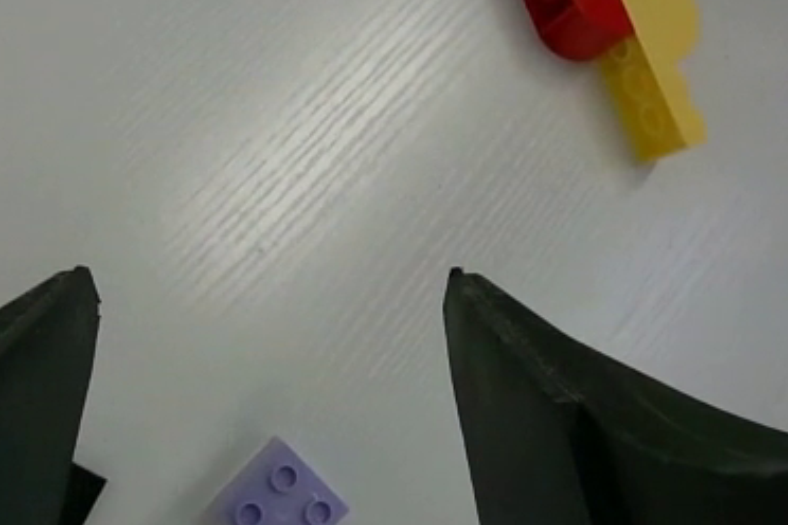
Input: If the square purple lego at <280, 509> had been mistakenly moved to exactly where the yellow lego at <651, 96> is, which way would it need to go back in the image, left or right?
Output: left
Input: Scanning the photo from top to bottom, which of the square purple lego at <280, 509> or the yellow lego at <651, 96> would you reach last?
Output: the square purple lego
Input: If your eyes travel down the frame, which of the square purple lego at <280, 509> or the yellow lego at <651, 96> is the final one they meet?
Output: the square purple lego
Input: Which way should the camera pan to bring the yellow lego at <651, 96> to the middle of the frame: right or left?
Output: right
